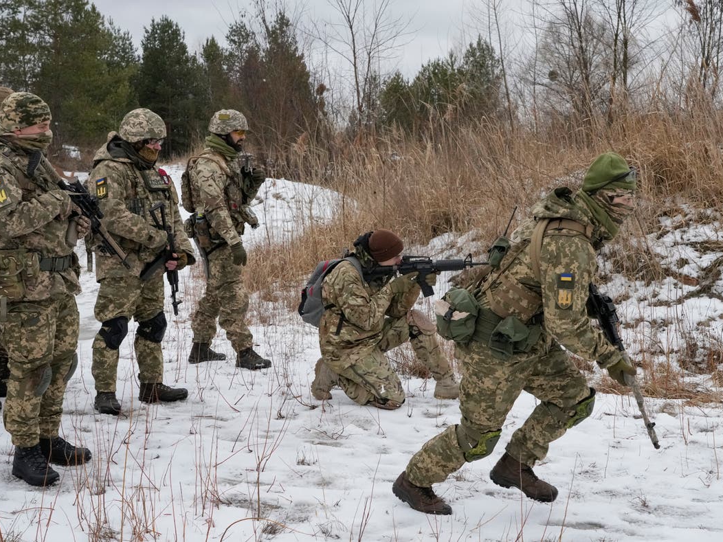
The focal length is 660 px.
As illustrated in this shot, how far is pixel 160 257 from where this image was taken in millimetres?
4394

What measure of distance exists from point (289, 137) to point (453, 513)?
33.7 feet

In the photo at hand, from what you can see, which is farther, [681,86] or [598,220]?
[681,86]

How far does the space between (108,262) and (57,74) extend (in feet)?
61.4

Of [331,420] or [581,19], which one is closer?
[331,420]

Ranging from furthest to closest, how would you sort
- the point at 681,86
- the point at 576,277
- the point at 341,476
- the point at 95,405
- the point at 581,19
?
the point at 581,19 → the point at 681,86 → the point at 95,405 → the point at 341,476 → the point at 576,277

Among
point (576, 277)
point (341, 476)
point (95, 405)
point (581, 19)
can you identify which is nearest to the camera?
point (576, 277)

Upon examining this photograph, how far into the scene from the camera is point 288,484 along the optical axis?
335cm

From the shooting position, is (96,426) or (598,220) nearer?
(598,220)

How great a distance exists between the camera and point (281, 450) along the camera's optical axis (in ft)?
12.5

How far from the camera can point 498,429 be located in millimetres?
3032

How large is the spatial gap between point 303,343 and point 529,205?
2.84 meters

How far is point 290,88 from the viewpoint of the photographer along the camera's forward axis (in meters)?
13.7

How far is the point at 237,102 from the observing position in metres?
18.3

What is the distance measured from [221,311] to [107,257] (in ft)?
4.63

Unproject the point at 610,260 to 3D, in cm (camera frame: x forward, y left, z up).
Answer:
(667, -248, 11)

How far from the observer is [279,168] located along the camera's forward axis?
10218 millimetres

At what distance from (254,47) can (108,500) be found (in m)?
14.8

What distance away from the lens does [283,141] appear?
35.7ft

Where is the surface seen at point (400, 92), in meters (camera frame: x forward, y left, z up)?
(12.28, -0.72, 3.31)

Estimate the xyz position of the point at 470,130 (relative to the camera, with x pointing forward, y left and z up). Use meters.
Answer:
(7.78, -1.27, 1.64)

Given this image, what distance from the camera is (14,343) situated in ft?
10.4

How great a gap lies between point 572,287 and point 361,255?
205 cm
